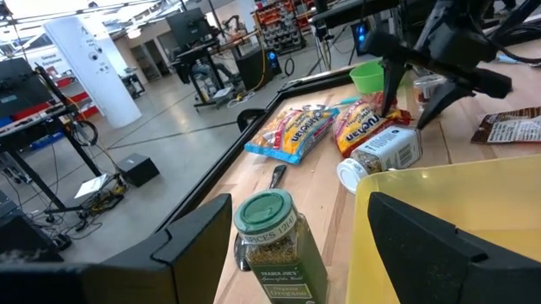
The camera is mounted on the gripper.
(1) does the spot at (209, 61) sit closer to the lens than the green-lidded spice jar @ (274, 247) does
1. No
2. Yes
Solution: 1
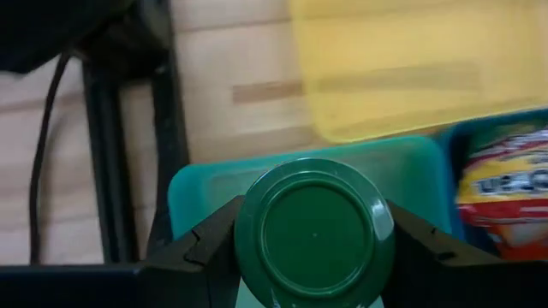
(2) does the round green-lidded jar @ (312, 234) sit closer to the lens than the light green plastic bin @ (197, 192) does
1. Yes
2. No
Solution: 1
